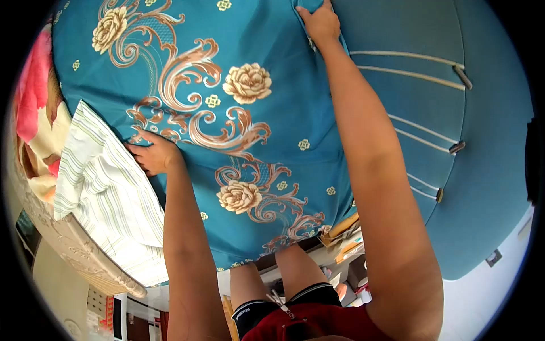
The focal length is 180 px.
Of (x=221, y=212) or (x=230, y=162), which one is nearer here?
(x=230, y=162)

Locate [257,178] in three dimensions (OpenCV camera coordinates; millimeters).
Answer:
(-38, 42, 431)

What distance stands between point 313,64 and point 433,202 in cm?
43.7

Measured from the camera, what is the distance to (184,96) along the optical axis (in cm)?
31.4

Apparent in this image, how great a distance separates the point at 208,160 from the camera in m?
0.400

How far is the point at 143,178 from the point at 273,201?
36.5 centimetres

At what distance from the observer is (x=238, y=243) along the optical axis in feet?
1.774

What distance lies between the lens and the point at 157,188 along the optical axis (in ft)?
1.265

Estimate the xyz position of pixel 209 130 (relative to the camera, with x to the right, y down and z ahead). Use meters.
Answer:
(-0.136, -0.065, 0.351)

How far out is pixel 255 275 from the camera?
583mm

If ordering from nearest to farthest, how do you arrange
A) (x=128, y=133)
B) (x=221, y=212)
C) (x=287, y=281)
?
(x=128, y=133) < (x=221, y=212) < (x=287, y=281)

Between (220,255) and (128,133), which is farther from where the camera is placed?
(220,255)

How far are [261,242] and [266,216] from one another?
13.4cm

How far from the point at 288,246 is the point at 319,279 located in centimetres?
18.1

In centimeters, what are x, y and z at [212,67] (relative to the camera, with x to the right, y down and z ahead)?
(-12.3, -19.0, 30.3)

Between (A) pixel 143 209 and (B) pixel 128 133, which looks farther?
(A) pixel 143 209

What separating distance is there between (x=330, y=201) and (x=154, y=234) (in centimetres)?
53.8

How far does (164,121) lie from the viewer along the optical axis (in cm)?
29.8

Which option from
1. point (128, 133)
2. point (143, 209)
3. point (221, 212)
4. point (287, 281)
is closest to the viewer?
point (128, 133)

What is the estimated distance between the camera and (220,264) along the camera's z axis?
57.2cm

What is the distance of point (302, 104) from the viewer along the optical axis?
15.44 inches

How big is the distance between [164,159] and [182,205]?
0.141m

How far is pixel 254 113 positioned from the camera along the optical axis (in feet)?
1.243
